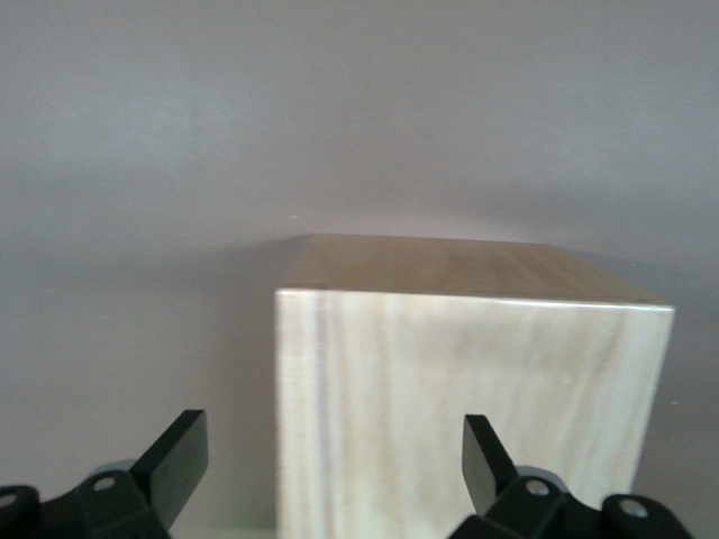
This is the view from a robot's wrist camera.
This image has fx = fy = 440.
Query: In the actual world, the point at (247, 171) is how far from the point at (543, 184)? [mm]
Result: About 317 mm
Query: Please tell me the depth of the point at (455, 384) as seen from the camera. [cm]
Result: About 29.7 cm
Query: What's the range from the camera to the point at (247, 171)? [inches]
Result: About 18.3 in
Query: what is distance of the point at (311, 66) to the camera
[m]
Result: About 0.439 m
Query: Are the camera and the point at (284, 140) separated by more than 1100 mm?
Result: Nope
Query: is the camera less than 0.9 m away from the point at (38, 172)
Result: Yep
